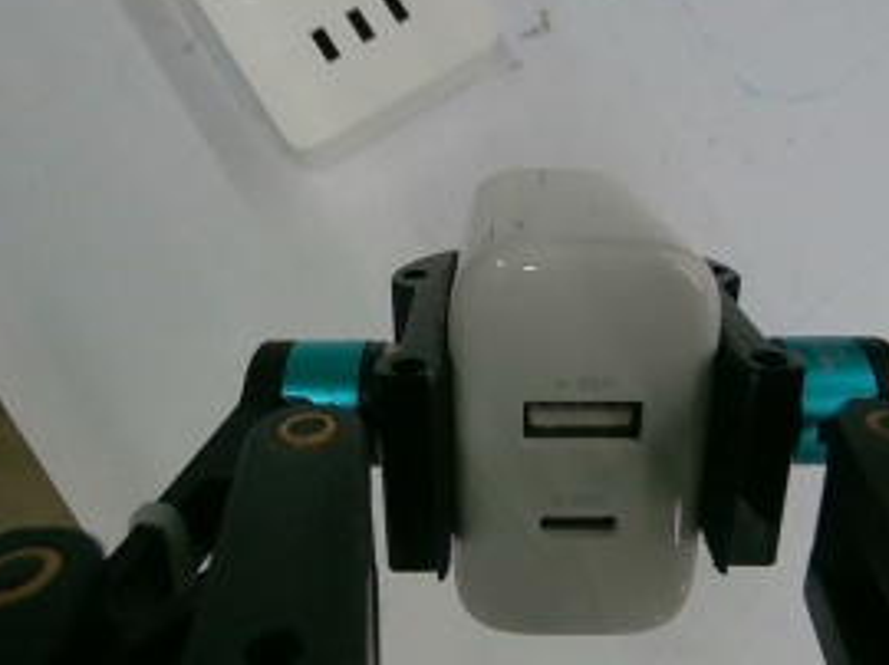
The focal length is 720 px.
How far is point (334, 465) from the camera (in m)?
0.07
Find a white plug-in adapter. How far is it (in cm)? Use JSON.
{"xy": [584, 297], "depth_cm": 7.7}
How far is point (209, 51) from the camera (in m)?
0.27
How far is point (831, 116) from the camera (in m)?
0.30
